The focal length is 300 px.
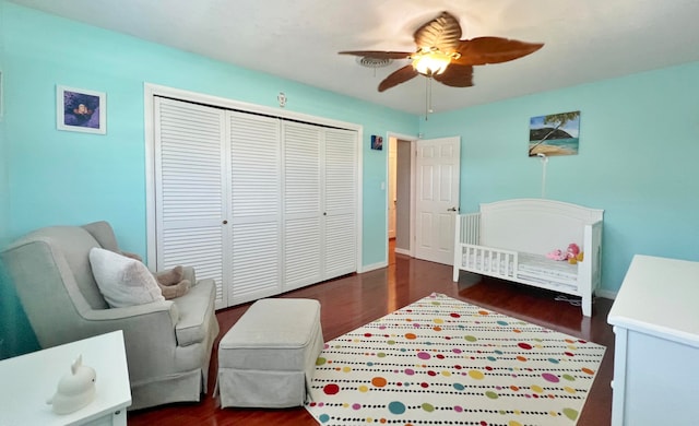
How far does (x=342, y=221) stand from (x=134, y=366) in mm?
2621

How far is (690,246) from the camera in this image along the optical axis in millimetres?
2797

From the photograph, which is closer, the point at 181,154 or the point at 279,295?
the point at 181,154

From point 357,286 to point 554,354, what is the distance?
1.99 meters

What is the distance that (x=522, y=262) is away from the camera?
10.9ft

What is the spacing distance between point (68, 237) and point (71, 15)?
151 cm

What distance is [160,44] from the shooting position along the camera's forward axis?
2363 mm

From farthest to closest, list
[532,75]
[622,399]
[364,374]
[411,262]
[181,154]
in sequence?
[411,262], [532,75], [181,154], [364,374], [622,399]

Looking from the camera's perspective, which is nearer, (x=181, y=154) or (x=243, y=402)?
(x=243, y=402)

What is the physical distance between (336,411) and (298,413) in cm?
21

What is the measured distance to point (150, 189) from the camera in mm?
2369

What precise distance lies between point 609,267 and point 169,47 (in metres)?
4.84

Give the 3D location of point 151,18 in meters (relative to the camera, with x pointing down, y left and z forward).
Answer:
(-1.32, 1.35, 2.01)

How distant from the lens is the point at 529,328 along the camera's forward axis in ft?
8.29

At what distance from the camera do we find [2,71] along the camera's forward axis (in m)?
1.79

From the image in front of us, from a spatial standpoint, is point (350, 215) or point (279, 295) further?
point (350, 215)

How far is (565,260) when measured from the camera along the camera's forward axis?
10.7 ft

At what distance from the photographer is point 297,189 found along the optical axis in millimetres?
3344

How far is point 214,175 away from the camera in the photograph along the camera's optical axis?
271cm

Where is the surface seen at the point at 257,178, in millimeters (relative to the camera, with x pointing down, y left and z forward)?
(-349, 937, 2998)

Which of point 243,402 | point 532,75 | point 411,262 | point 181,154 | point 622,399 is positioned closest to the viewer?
point 622,399

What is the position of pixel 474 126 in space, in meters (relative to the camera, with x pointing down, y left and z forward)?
(-1.26, -1.82, 4.29)

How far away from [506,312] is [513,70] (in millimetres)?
2373
